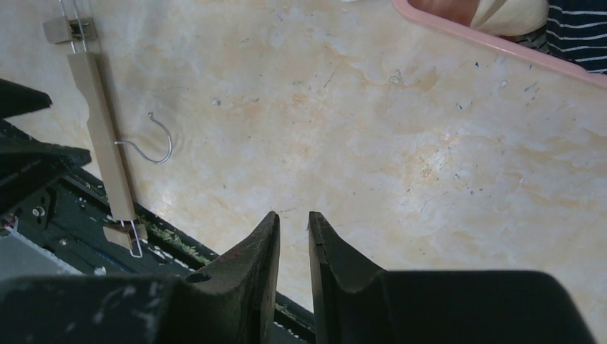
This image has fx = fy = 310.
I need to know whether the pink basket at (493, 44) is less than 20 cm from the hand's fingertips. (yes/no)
Yes.
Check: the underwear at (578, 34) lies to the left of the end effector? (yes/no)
No.
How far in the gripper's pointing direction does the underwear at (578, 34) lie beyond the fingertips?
7 cm.
